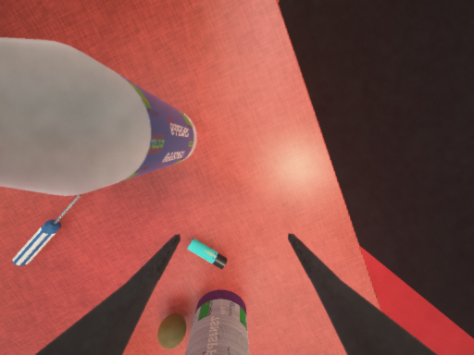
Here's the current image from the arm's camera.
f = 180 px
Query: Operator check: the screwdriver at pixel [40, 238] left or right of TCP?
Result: left
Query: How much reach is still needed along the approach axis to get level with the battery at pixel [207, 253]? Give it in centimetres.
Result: 6.8 centimetres
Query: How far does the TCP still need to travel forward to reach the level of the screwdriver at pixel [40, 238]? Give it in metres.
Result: 0.066 metres
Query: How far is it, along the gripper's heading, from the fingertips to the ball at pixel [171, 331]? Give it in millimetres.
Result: 50 millimetres
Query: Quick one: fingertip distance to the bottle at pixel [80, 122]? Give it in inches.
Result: 4.4 inches
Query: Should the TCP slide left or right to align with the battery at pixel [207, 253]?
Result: left
